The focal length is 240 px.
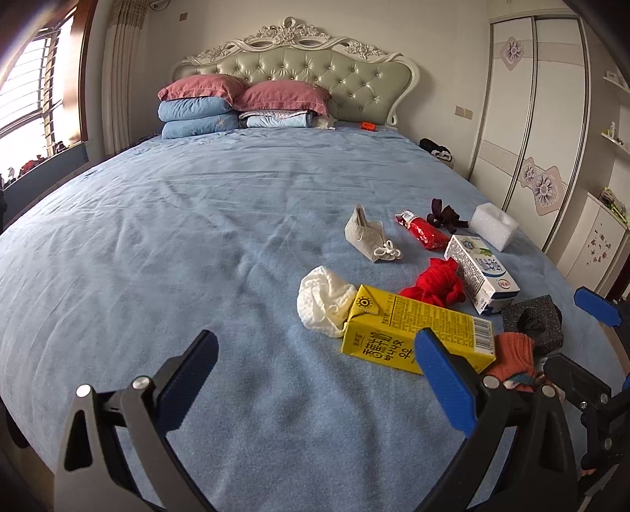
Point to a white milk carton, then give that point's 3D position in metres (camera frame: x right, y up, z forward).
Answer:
(480, 273), at (0.185, -0.010, 0.228)

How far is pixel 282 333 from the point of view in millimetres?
209

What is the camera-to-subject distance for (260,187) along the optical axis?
1.577 ft

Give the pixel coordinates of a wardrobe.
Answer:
[539,130]

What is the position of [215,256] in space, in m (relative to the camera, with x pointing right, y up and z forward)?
(-0.128, 0.010, 0.289)

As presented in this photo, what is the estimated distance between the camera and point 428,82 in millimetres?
1485

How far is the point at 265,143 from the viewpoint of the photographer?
0.877m

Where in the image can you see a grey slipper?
[367, 238]

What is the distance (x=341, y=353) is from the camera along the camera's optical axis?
0.636 feet

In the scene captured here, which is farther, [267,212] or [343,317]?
[267,212]

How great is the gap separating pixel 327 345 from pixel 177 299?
0.531ft

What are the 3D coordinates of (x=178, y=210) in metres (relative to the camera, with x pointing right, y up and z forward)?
(-0.252, 0.098, 0.385)

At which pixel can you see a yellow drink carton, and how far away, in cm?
(393, 323), 15.9 cm

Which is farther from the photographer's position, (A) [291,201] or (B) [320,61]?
(B) [320,61]

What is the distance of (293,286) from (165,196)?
0.393m

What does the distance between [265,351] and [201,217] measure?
27.6 centimetres

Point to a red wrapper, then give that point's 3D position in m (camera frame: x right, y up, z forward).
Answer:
(423, 232), at (0.156, 0.047, 0.329)

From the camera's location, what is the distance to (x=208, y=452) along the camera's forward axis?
0.377 ft

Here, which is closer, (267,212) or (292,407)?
(292,407)

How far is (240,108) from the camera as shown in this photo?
50.93 inches

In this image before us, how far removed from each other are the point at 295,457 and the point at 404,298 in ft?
0.461

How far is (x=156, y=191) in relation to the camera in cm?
46.8

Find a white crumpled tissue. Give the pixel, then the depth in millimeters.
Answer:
(325, 301), 195 millimeters
